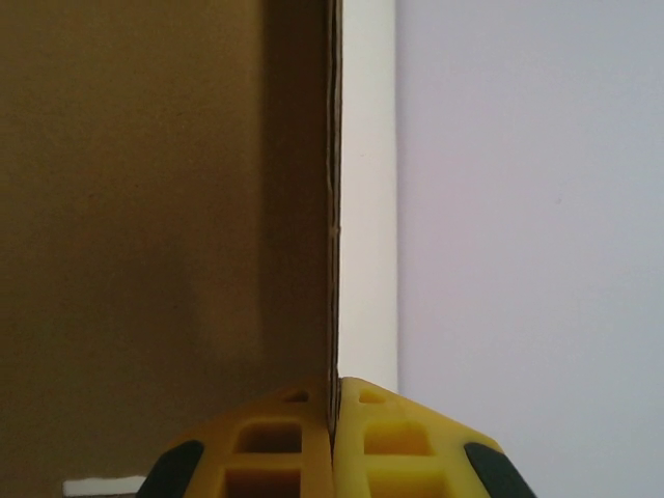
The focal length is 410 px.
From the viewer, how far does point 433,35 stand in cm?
42.9

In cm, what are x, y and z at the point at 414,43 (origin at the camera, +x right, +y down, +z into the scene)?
(8.7, -22.4, 44.0)

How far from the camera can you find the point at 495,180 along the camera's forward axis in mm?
430

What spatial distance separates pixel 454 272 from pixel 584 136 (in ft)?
0.623

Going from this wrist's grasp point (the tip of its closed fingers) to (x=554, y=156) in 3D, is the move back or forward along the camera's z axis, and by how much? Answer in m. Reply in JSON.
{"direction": "forward", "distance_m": 0.304}

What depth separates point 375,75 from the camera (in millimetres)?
393

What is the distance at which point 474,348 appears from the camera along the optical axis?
0.484m

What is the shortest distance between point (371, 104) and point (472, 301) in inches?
9.85

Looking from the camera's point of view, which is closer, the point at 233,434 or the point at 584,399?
the point at 233,434

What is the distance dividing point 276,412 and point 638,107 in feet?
1.415

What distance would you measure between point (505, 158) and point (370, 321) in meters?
0.222

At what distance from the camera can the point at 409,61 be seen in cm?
44.6

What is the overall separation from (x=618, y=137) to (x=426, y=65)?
200 mm

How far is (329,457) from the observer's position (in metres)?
0.063

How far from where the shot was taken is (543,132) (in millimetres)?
398

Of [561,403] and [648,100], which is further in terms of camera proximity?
[561,403]

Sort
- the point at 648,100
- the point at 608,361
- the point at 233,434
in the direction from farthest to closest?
the point at 608,361 → the point at 648,100 → the point at 233,434

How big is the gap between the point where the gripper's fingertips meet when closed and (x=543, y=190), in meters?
0.392

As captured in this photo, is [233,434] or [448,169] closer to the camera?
[233,434]

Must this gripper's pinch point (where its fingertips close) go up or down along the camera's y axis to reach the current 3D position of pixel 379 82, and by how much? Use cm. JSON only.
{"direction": "up", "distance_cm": 20.2}

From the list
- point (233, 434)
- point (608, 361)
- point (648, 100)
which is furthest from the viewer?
point (608, 361)

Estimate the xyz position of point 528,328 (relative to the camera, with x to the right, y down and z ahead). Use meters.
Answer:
(0.216, 0.089, 0.448)

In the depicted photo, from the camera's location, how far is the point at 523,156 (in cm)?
41.2

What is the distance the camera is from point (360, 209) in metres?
0.385

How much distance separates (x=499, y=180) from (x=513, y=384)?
23.9 cm

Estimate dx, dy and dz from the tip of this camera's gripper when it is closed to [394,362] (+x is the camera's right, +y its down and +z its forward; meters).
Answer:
(0.079, 0.115, 0.440)

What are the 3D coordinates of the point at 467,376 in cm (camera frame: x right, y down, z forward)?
(16.4, 15.7, 49.7)
